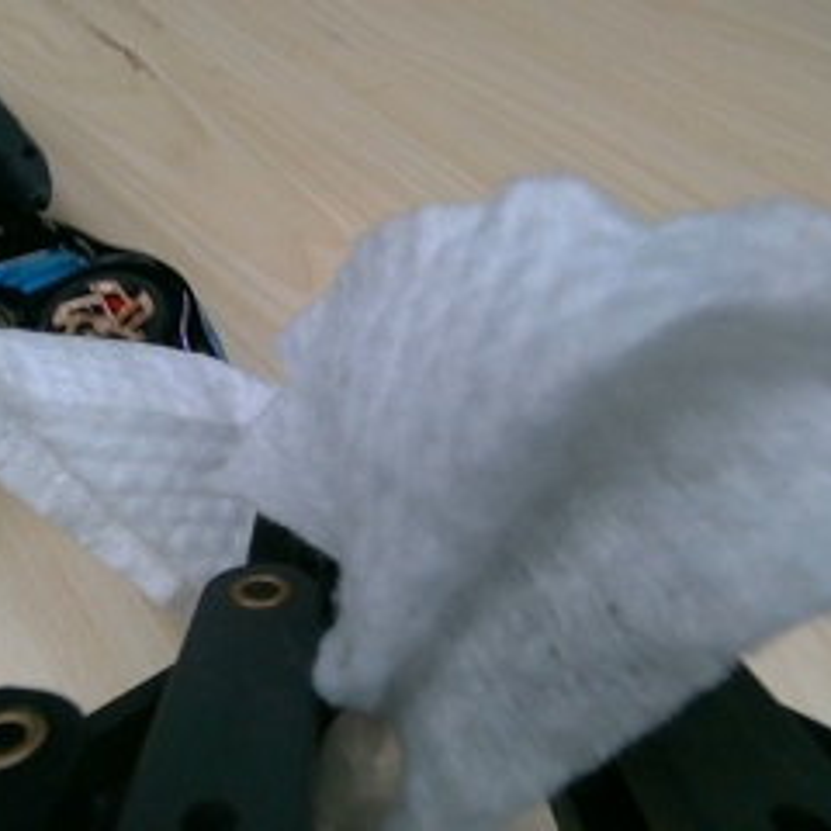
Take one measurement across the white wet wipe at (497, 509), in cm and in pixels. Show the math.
True size ≈ 5.3 cm
Opposite edges: (427, 210), (562, 783)
Size in pixels = √((562 - 427)² + (783 - 210)²) = 589 px
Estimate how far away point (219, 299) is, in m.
0.222
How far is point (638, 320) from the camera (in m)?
0.057
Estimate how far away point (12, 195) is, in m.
0.164
